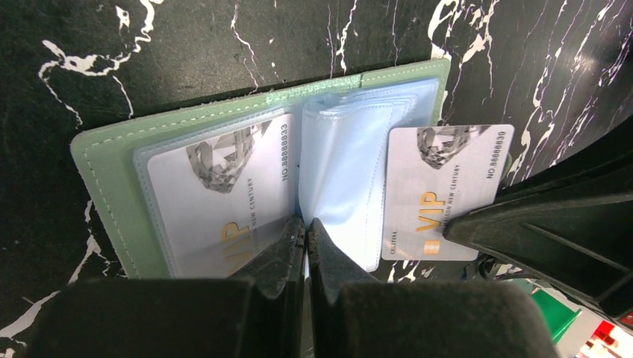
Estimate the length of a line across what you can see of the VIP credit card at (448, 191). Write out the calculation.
Actual size ≈ 5.4 cm
Edges: (386, 188), (495, 194)
Apparent size = √((495 - 386)² + (194 - 188)²) = 109 px
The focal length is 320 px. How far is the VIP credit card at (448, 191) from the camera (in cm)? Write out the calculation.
Distance = focal length · actual size / apparent size = 320 · 5.4 / 109 = 15.9 cm
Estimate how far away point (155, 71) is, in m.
0.09
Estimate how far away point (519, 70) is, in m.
0.21
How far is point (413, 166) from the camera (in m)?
0.15
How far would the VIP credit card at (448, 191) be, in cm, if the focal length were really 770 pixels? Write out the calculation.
Distance = focal length · actual size / apparent size = 770 · 5.4 / 109 = 38.1 cm
